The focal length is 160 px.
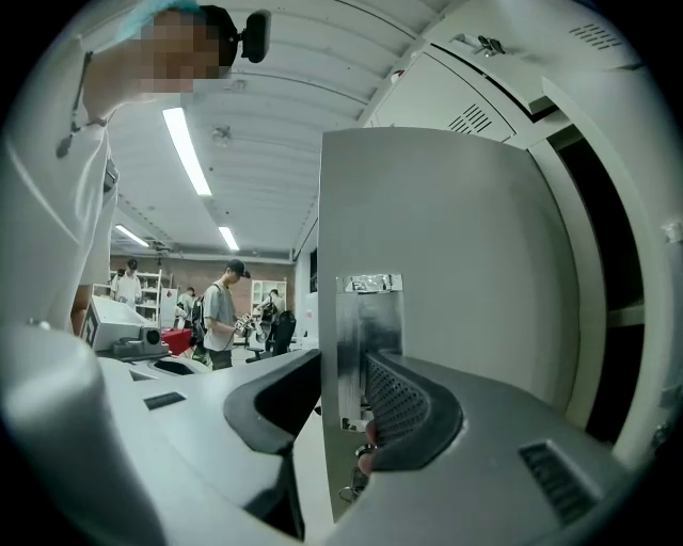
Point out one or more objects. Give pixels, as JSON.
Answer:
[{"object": "door", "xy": [458, 278]}]

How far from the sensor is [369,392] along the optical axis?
0.308 feet

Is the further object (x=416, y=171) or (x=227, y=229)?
(x=227, y=229)

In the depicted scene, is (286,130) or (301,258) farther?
(301,258)

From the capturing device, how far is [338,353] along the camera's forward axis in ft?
0.342

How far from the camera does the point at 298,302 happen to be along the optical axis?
412.7 cm

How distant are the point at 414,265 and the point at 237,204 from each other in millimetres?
3201

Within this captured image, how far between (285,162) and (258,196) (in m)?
0.873

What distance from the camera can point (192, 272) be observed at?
3855mm

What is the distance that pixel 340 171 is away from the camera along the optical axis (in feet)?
0.404

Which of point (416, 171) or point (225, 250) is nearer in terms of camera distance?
point (416, 171)

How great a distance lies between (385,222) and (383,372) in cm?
9.9

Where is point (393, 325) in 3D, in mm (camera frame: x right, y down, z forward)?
(34, 35, 102)

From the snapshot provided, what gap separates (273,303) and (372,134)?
376.6 centimetres

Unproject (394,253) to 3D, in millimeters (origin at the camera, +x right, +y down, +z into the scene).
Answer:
(36, -14, 108)

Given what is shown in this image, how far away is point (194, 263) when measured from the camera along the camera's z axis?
3.915 metres

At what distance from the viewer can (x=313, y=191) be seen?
7.635 feet

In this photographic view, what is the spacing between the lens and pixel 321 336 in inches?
4.23
